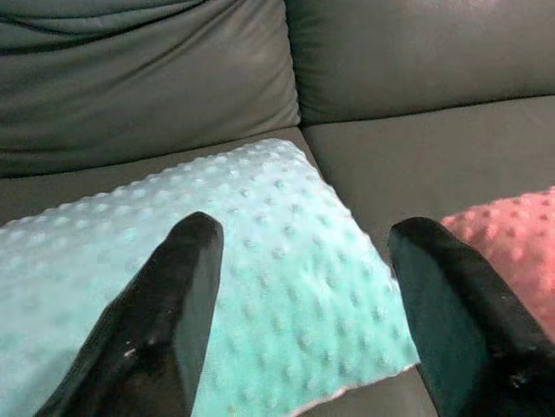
### Would you say pixel (x=453, y=179) is behind pixel (x=511, y=52), depth-wise, from the camera's view?
No.

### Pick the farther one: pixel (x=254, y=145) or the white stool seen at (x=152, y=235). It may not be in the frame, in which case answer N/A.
N/A

